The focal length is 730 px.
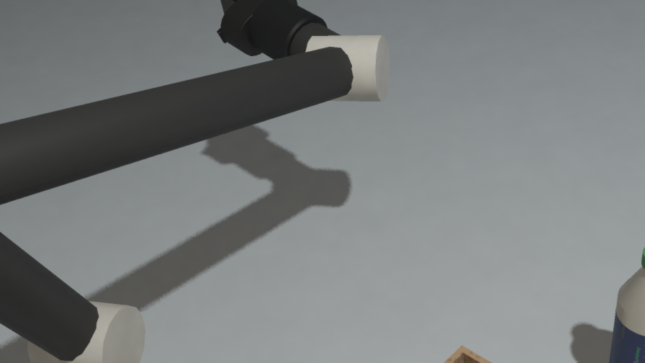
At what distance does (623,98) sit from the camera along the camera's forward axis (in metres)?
1.239

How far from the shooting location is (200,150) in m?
1.281

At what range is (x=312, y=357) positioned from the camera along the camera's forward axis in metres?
0.854

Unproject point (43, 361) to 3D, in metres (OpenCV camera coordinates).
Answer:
(-0.264, 0.170, 0.695)

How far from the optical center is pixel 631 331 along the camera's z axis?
26.90 inches

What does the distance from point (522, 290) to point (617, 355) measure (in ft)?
0.624

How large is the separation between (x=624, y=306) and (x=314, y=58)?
0.391 meters

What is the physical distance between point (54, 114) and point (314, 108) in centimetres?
81.1

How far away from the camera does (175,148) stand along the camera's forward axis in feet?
2.132

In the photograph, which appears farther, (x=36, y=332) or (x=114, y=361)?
(x=114, y=361)

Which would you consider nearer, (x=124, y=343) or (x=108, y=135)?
(x=108, y=135)

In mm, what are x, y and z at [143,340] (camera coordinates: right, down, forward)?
(-181, 160, 741)

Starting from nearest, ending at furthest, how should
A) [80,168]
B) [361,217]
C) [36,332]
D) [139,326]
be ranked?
[80,168] < [36,332] < [139,326] < [361,217]

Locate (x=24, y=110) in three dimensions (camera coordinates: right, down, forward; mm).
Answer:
(-614, -146, 1512)

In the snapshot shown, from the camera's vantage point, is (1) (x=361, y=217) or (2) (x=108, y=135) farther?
(1) (x=361, y=217)

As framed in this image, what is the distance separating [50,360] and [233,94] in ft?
0.997

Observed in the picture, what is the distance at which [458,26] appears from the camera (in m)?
1.573

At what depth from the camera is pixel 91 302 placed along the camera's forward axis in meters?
0.717

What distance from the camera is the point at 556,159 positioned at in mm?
1118

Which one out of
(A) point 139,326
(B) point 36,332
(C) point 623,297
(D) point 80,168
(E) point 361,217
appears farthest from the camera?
(E) point 361,217

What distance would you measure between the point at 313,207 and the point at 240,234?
118mm

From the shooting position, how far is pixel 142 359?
88.7 cm

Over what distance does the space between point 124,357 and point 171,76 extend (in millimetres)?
940
